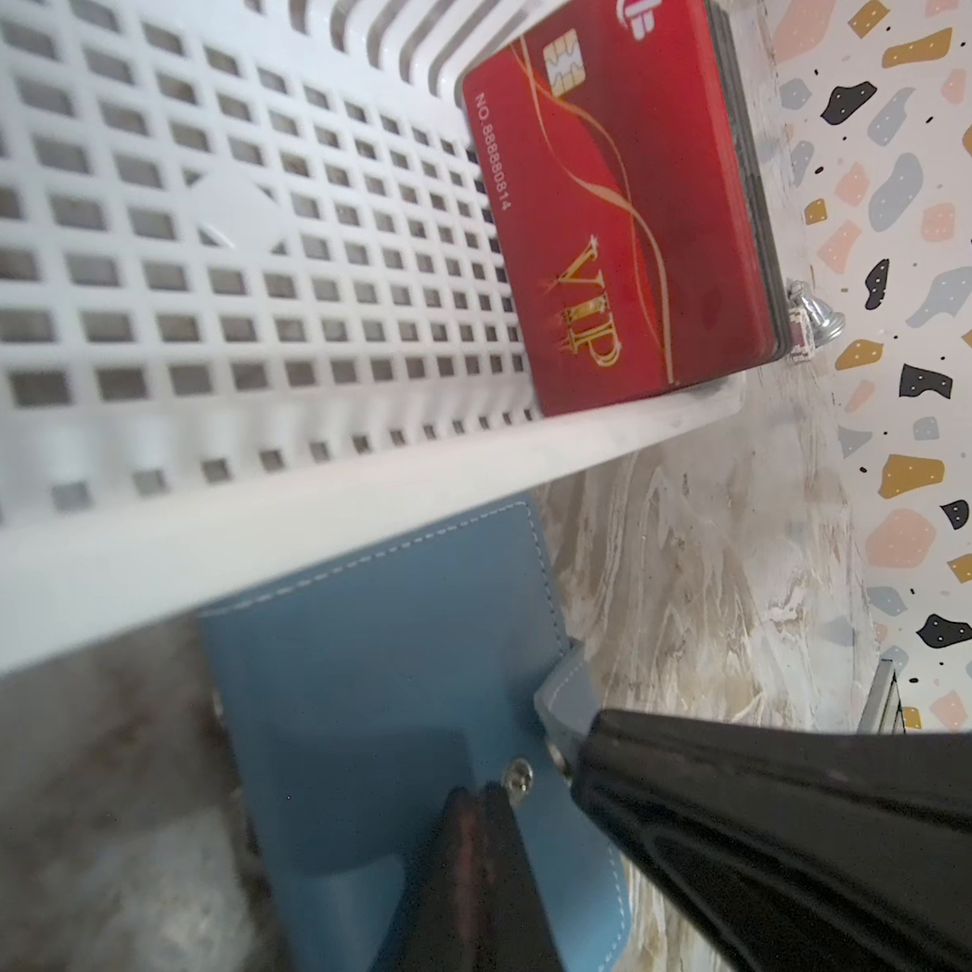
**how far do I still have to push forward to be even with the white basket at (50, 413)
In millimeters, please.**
About 9 mm.

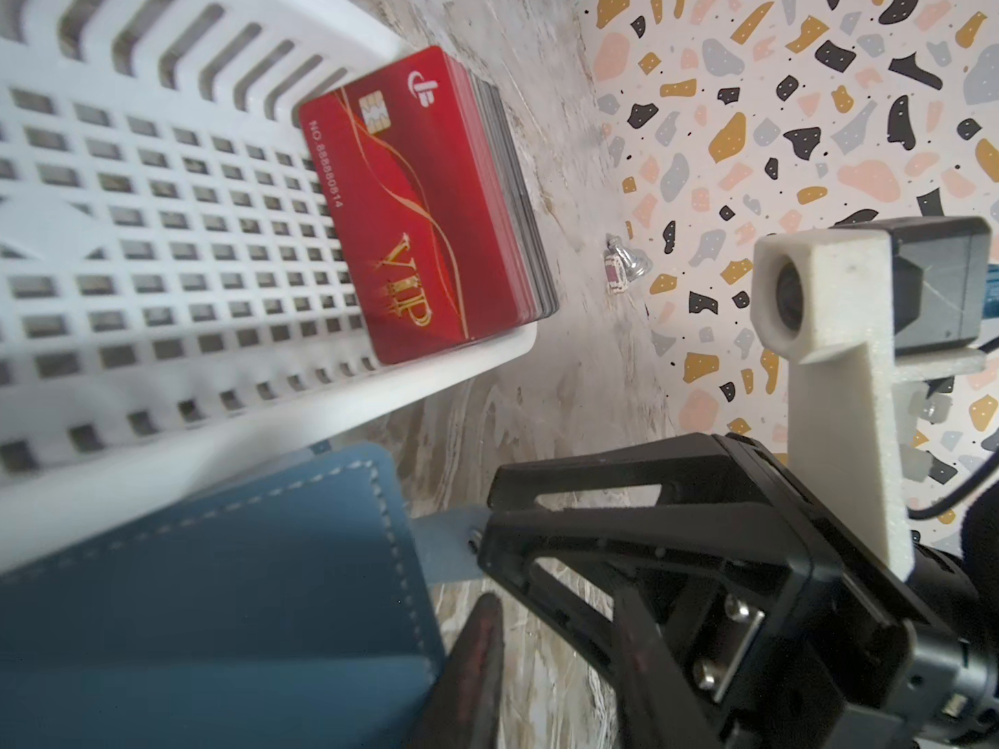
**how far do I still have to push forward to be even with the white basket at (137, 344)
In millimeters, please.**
About 35 mm.

